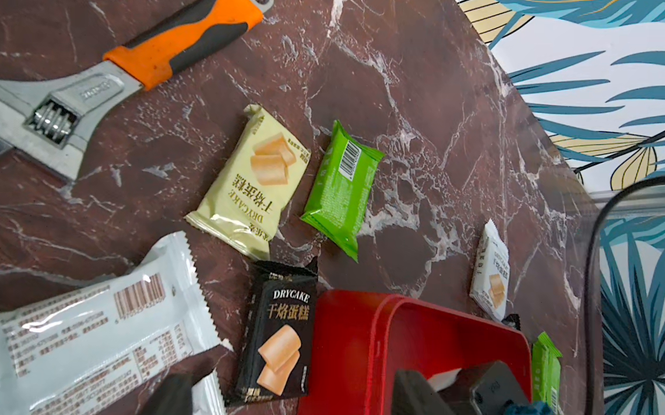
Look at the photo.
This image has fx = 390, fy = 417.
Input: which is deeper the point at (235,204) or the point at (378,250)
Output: Comparing the point at (378,250) and the point at (235,204), the more distant object is the point at (378,250).
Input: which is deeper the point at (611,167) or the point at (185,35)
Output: Comparing the point at (185,35) and the point at (611,167), the more distant object is the point at (611,167).
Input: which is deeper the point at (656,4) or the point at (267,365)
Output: Comparing the point at (267,365) and the point at (656,4), the more distant object is the point at (656,4).
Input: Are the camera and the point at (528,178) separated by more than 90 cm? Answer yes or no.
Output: no
